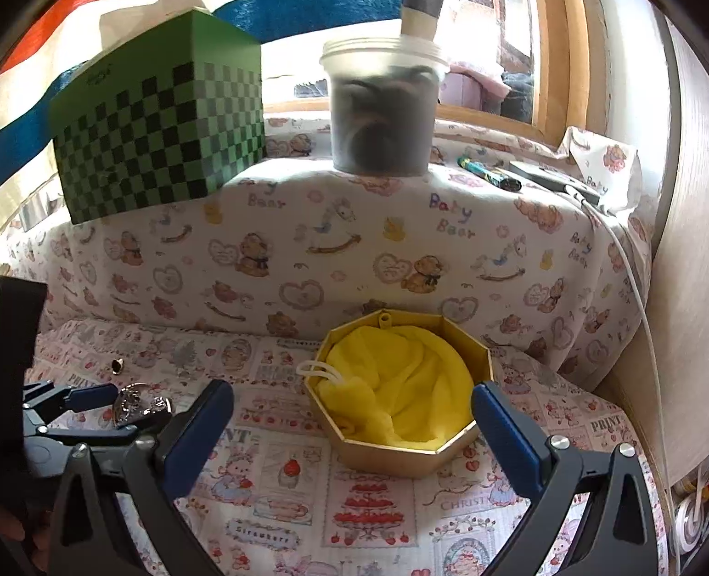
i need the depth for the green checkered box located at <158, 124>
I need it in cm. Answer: 12.4 centimetres or so.
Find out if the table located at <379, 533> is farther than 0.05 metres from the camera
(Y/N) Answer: Y
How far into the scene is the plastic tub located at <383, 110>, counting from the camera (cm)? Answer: Estimated at 16.2 centimetres.
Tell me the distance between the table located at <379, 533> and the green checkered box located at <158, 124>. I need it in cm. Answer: roughly 28.2 centimetres
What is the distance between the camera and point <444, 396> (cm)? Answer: About 17.3 centimetres.
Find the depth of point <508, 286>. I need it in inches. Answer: Roughly 8.2 inches.
